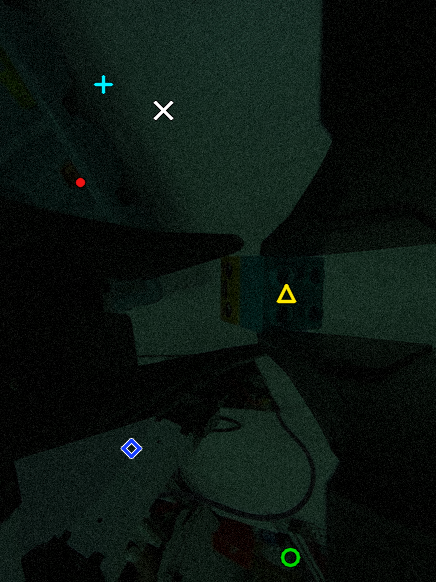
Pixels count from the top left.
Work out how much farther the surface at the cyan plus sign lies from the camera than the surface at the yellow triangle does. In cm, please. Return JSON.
{"estimate_cm": 28.8}
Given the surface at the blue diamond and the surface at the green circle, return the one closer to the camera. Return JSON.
{"estimate": "surface at the blue diamond"}
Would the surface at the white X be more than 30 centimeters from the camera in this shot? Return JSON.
{"estimate": true}
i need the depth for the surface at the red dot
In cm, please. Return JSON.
{"estimate_cm": 52.3}
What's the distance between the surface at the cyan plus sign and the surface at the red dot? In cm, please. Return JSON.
{"estimate_cm": 14.3}
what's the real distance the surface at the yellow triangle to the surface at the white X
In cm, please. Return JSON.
{"estimate_cm": 35.7}
